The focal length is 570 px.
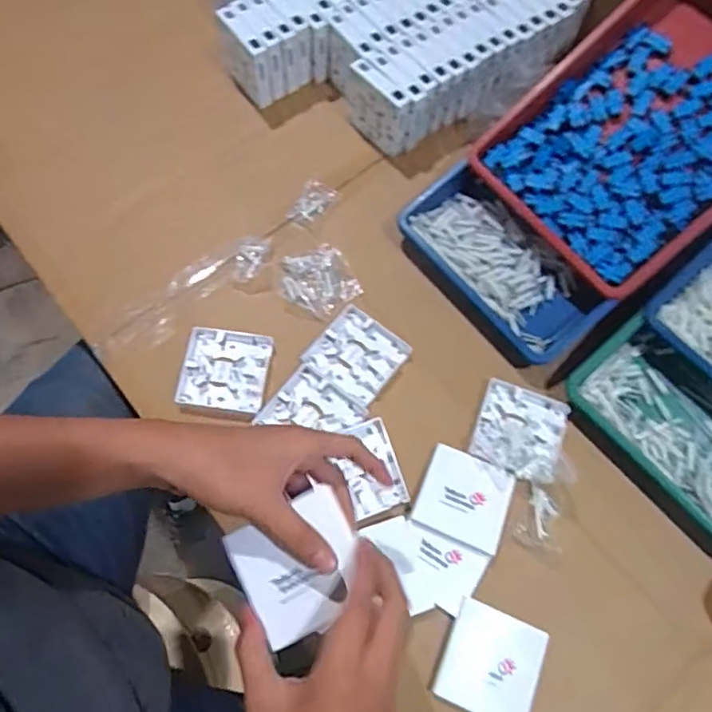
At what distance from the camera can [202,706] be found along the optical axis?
523 millimetres

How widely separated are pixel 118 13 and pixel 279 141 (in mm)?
316

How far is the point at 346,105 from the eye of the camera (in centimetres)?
74.7

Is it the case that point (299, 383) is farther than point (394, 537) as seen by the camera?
Yes

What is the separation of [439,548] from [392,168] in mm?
466

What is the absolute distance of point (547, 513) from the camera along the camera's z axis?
56.0cm

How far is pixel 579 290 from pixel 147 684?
56.0 centimetres

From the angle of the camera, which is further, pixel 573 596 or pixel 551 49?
pixel 551 49

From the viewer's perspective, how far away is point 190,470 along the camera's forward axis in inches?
14.43

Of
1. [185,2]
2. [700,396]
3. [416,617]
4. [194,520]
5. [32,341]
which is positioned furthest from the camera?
[32,341]

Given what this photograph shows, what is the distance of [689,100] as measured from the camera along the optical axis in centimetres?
62.5

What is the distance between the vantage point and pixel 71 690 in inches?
13.02

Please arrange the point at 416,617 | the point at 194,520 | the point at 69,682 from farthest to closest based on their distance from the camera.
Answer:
the point at 194,520 → the point at 416,617 → the point at 69,682

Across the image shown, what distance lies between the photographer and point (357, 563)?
0.40 metres

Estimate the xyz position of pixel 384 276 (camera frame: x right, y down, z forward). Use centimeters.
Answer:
(3.4, -9.5, 67.7)

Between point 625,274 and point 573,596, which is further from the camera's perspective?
point 625,274

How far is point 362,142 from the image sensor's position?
0.73 metres

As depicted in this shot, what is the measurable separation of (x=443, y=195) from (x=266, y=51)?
27.9cm

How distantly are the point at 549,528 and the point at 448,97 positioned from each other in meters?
0.52

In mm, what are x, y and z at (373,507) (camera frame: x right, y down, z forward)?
(17, 147, 552)

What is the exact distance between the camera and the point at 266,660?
37.0cm

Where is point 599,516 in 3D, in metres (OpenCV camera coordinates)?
(0.246, 0.163, 0.576)
